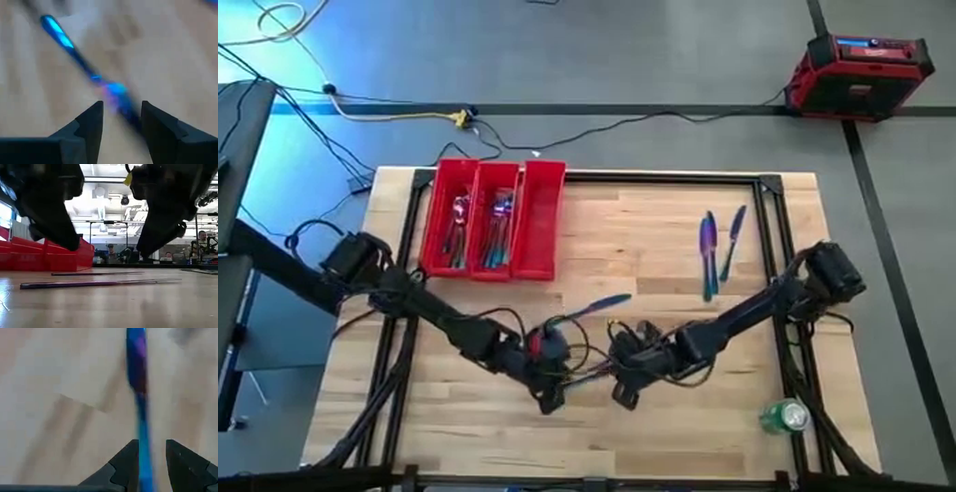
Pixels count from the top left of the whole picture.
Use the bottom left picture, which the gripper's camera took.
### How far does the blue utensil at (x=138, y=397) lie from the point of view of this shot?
0.192m

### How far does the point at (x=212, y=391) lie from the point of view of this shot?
0.216m

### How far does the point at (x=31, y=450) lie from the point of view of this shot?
0.157m

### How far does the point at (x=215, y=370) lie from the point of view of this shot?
0.228m

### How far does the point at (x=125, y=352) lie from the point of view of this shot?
0.204m

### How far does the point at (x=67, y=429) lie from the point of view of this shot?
0.168m

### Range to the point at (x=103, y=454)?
0.167m

